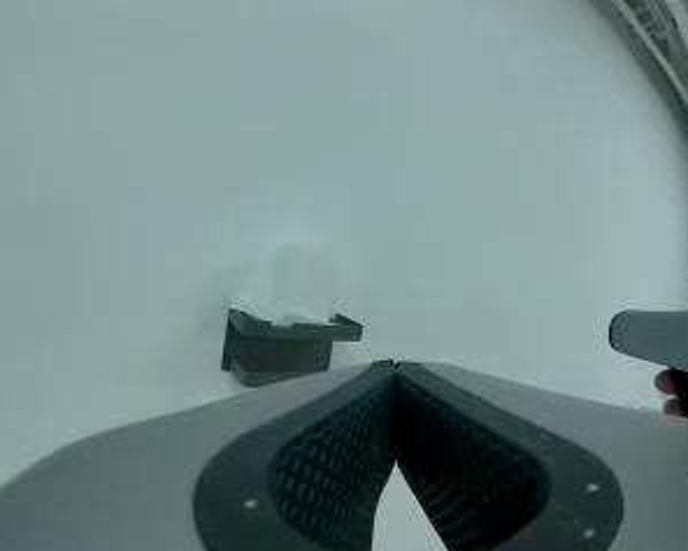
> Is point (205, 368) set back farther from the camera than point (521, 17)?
no
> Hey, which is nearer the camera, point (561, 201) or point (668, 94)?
point (561, 201)
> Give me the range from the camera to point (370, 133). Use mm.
585
